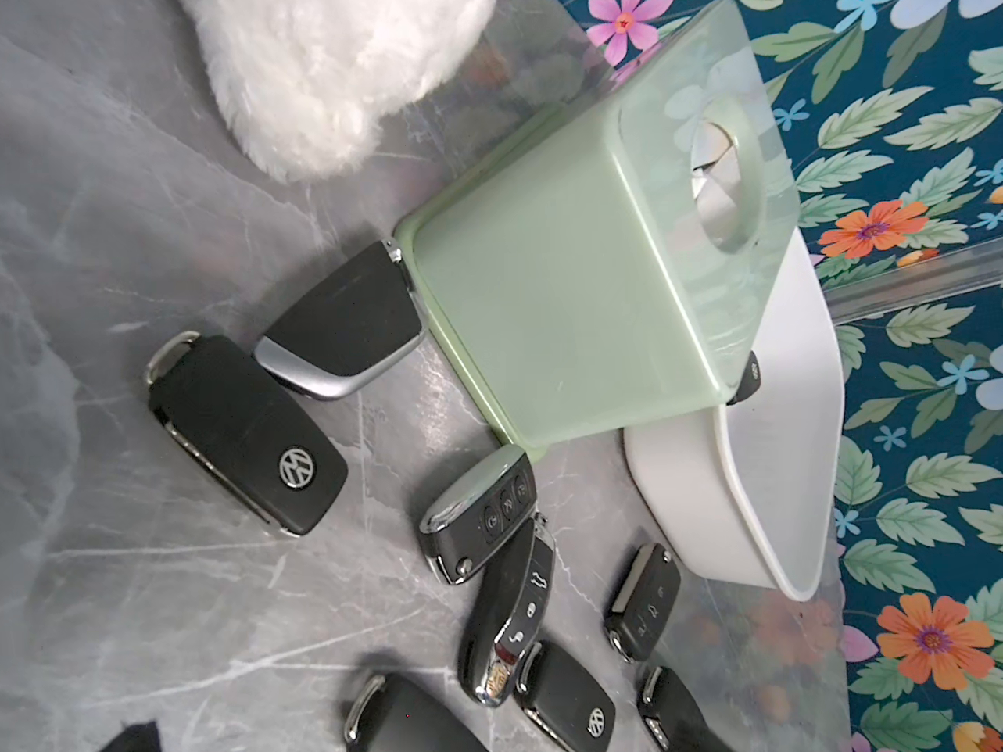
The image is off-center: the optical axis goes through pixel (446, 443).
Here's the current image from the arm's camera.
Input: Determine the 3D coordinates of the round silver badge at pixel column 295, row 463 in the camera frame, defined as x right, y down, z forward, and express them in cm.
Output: [-4.2, 0.3, 16.9]
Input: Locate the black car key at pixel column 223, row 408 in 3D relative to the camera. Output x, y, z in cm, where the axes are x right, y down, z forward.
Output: [-6.1, -1.3, 15.8]
